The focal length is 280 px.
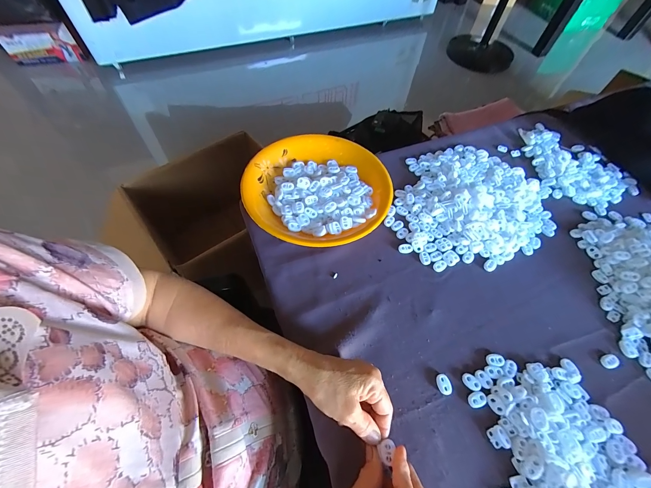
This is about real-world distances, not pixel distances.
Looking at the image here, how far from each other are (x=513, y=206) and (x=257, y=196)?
17.61 inches

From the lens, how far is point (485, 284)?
0.420 metres

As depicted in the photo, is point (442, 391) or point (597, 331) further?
point (597, 331)

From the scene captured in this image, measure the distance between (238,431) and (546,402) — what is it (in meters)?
0.345

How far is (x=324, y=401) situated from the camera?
26.8cm

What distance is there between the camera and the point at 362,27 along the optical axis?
224.7 centimetres

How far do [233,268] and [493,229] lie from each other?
583 mm

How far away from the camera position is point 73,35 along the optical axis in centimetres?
181.2

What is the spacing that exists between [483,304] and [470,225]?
0.433ft

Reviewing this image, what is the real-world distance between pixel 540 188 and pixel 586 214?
86mm

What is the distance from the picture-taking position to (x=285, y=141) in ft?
1.706

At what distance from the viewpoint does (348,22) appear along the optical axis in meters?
2.214

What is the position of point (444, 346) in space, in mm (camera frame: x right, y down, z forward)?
(158, 135, 366)

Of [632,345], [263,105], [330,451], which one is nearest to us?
[330,451]

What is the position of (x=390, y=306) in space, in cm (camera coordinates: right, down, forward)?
(9.2, 8.8, 39.1)

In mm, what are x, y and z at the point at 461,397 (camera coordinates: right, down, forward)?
(165, 186, 335)

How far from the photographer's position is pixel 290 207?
0.447m

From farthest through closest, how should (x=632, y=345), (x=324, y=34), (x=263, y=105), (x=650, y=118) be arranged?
(x=263, y=105) > (x=324, y=34) > (x=650, y=118) > (x=632, y=345)

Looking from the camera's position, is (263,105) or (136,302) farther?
(263,105)

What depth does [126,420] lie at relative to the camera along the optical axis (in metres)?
0.185

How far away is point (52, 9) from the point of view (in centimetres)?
168.0

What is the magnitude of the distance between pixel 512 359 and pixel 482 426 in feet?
0.309

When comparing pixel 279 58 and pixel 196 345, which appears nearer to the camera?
pixel 196 345
